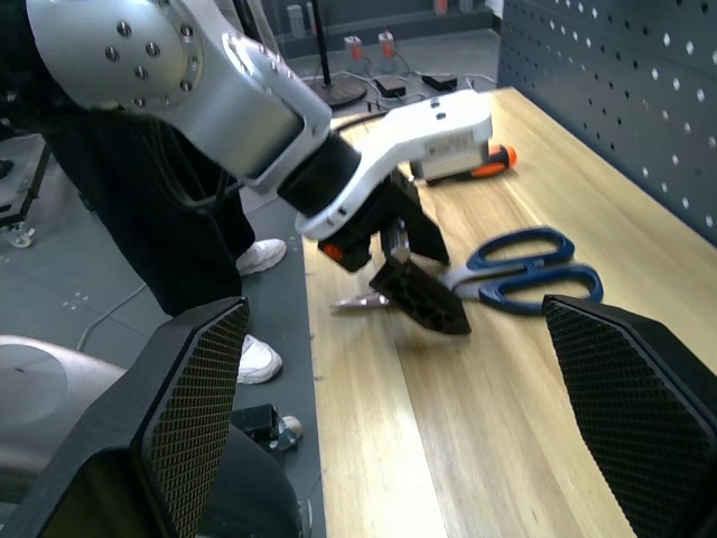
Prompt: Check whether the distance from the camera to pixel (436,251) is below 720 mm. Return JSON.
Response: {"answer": true}

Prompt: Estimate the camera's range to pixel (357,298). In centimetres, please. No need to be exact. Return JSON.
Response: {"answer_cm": 32}

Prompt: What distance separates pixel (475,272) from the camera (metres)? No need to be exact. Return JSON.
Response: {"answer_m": 0.32}

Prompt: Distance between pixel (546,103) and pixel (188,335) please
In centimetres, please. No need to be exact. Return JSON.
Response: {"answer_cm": 58}

